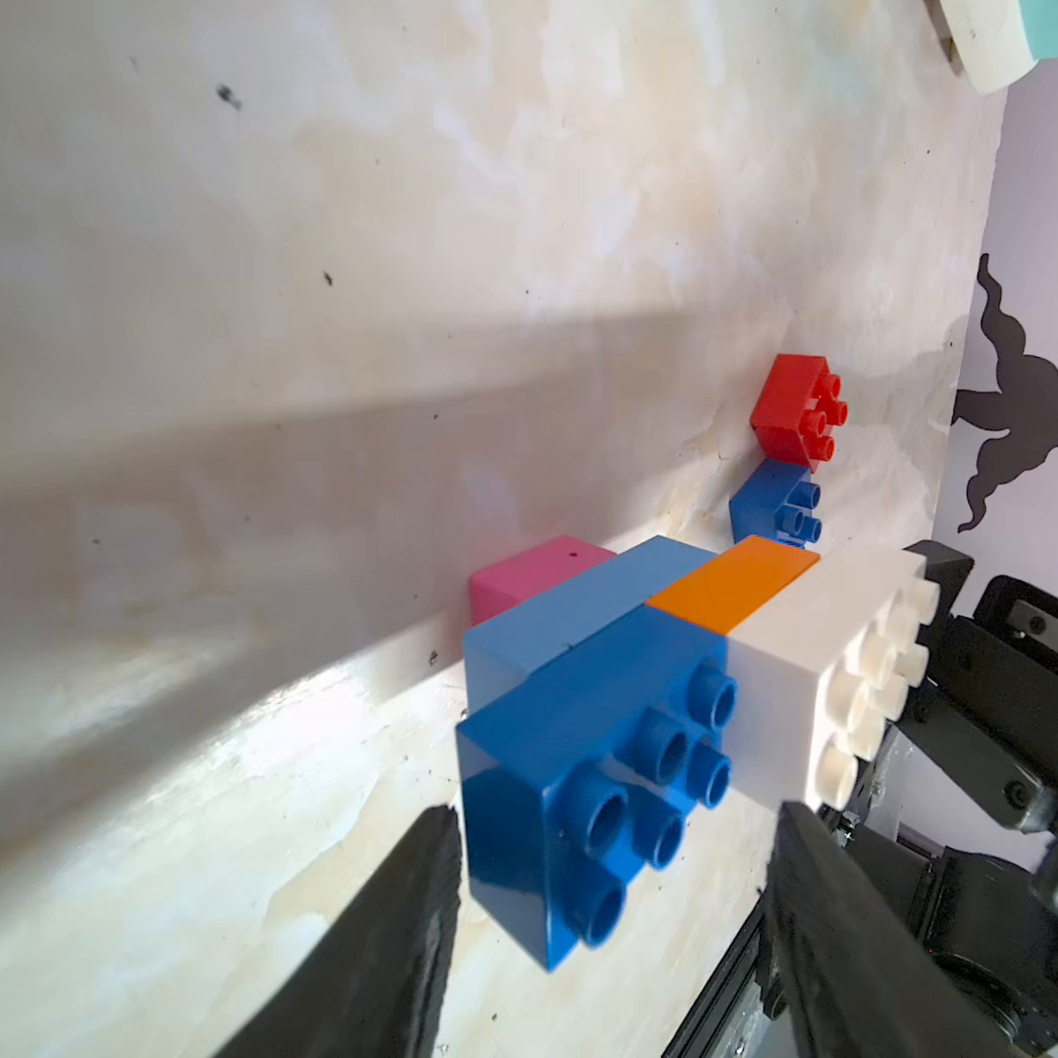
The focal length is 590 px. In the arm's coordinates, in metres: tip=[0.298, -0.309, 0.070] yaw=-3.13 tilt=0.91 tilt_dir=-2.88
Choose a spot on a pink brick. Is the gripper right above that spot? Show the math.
Pink brick: pixel (559, 560)
Spot straight below the gripper: (609, 843)
Gap right in the picture ~ 0.036 m (as if seen from straight overhead; perspective puts the point's pixel left of the landing spot)
Gap up in the picture ~ 0.025 m
Picture right, in the arm's axes = (cos(yaw), sin(yaw)) = (cos(-3.13), sin(-3.13)) = (-1.000, -0.012)
Picture up, in the arm's axes = (-sin(yaw), cos(yaw)) = (0.012, -1.000)
Move = gap right * picture right + gap up * picture up = 0.036 * (-1.000, -0.012) + 0.025 * (0.012, -1.000) = (-0.036, -0.025) m
Target = tip + move = (0.298, -0.309) + (-0.036, -0.025) = (0.262, -0.334) m
Distance to move = sqrt((-0.036)**2 + (-0.025)**2) = 0.044 m
Lined up (within 0.02 m)? 0.044 >= 0.02, so no
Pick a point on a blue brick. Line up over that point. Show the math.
Blue brick: pixel (594, 758)
Spot straight below the gripper: (609, 843)
Gap right in the picture ~ -0.004 m
Gap up in the picture ~ 0.018 m
Picture right, in the arm's axes = (cos(yaw), sin(yaw)) = (cos(-3.13), sin(-3.13)) = (-1.000, -0.012)
Picture up, in the arm's axes = (-sin(yaw), cos(yaw)) = (0.012, -1.000)
Move = gap right * picture right + gap up * picture up = -0.004 * (-1.000, -0.012) + 0.018 * (0.012, -1.000) = (0.004, -0.018) m
Target = tip + move = (0.298, -0.309) + (0.004, -0.018) = (0.302, -0.327) m
Distance to move = sqrt(0.004**2 + (-0.018)**2) = 0.018 m
Lined up already (within 0.02 m)? 0.018 < 0.02, so yes
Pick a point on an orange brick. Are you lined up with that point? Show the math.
Orange brick: pixel (723, 592)
Spot straight below the gripper: (609, 843)
Gap right in the picture ~ 0.045 m
Gap up in the picture ~ 0.024 m
Picture right, in the arm's axes = (cos(yaw), sin(yaw)) = (cos(-3.13), sin(-3.13)) = (-1.000, -0.012)
Picture up, in the arm's axes = (-sin(yaw), cos(yaw)) = (0.012, -1.000)
Move = gap right * picture right + gap up * picture up = 0.045 * (-1.000, -0.012) + 0.024 * (0.012, -1.000) = (-0.045, -0.025) m
Target = tip + move = (0.298, -0.309) + (-0.045, -0.025) = (0.253, -0.334) m
Distance to move = sqrt((-0.045)**2 + (-0.025)**2) = 0.051 m
Lined up (within 0.02 m)? 0.051 >= 0.02, so no
